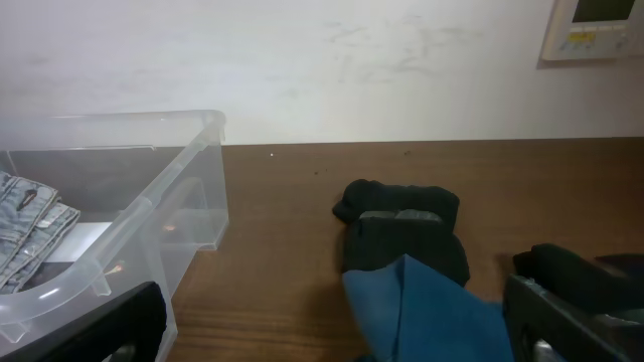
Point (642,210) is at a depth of 40.8 cm.
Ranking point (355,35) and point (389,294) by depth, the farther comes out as point (355,35).
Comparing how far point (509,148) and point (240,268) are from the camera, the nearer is point (240,268).
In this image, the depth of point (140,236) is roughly 23.9 cm.
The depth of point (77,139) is 39.9 cm.
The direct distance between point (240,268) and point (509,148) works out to 50.6 cm.
